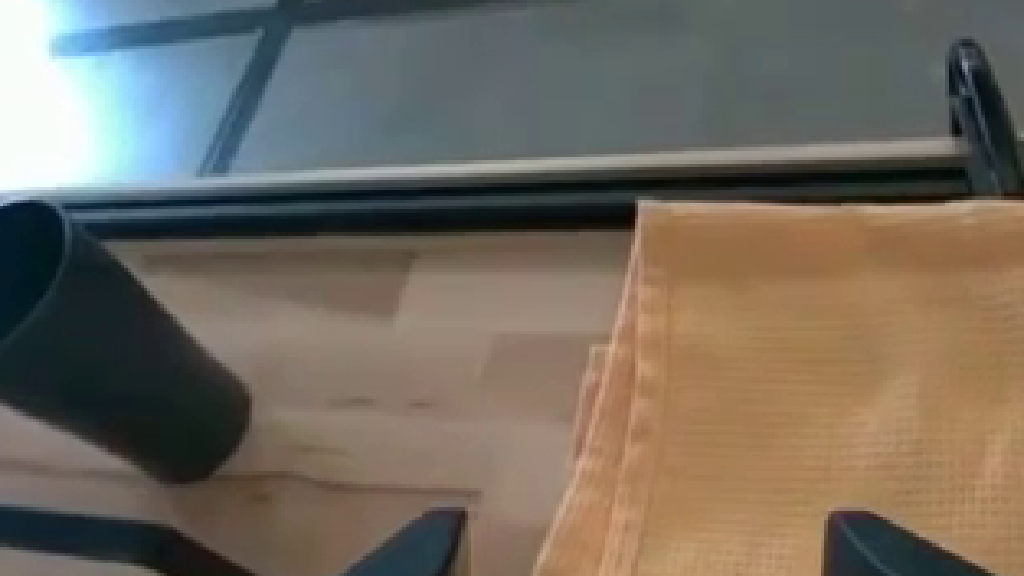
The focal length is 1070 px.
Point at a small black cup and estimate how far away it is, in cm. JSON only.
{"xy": [37, 325], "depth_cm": 39.4}
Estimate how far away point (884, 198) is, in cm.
42.8
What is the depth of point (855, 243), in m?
0.406
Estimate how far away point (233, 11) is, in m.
2.337
